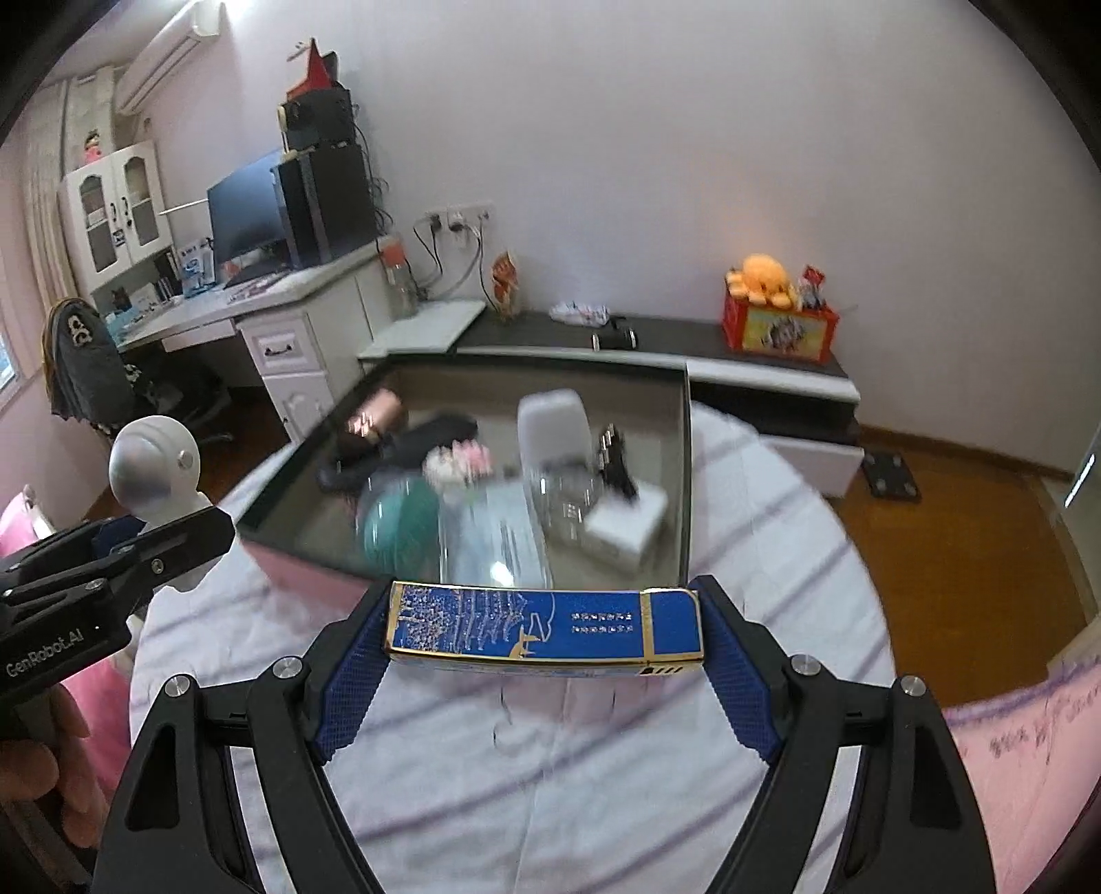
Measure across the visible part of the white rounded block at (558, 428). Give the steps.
Actual size ≈ 5.1 cm
Endpoints: (518, 434), (588, 424)
Apparent size = √((588 - 518)² + (434 - 424)²) = 71 px
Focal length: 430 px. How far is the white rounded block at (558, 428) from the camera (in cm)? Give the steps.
Depth = focal length × actual size / apparent size = 430 × 5.1 / 71 = 30.9 cm
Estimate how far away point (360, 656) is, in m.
0.082
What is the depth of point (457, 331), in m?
1.233
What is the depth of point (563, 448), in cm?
29.7
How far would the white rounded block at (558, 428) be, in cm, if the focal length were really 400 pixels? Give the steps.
Depth = focal length × actual size / apparent size = 400 × 5.1 / 71 = 28.7 cm
